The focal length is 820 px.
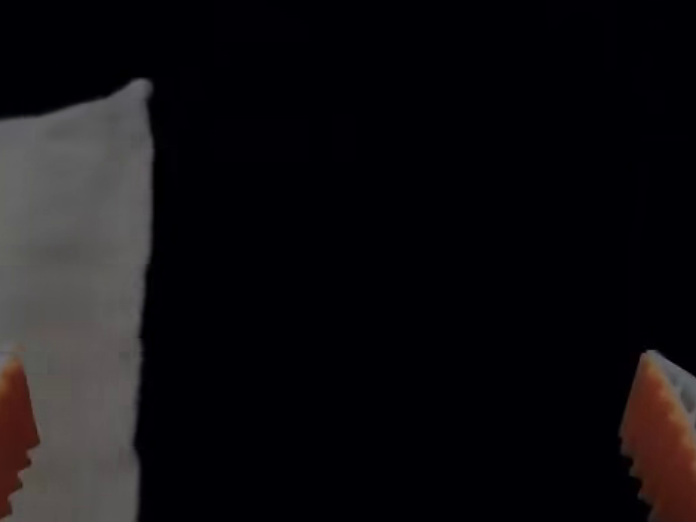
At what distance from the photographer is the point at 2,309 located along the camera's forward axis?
30.0 cm

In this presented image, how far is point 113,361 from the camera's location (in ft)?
0.932

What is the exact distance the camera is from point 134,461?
26.5 centimetres

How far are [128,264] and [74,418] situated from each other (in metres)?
0.063

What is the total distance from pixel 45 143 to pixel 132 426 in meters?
0.141

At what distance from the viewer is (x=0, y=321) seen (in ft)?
0.978

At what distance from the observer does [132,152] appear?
1.065 ft

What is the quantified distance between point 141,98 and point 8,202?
0.242 ft

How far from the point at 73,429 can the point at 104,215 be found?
0.288 feet

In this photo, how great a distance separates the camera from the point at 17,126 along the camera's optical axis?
1.137 feet

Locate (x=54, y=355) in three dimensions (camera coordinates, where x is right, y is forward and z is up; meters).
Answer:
(-0.110, 0.289, -0.036)

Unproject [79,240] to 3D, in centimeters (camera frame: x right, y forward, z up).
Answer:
(-10.6, 30.9, 0.8)

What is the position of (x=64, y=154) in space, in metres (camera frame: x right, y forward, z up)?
(-0.121, 0.332, 0.046)

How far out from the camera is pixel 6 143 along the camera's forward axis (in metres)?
0.342

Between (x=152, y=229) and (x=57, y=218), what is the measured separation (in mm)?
44

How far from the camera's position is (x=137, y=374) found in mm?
280

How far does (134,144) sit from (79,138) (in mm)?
29

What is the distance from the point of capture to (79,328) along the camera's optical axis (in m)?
0.292
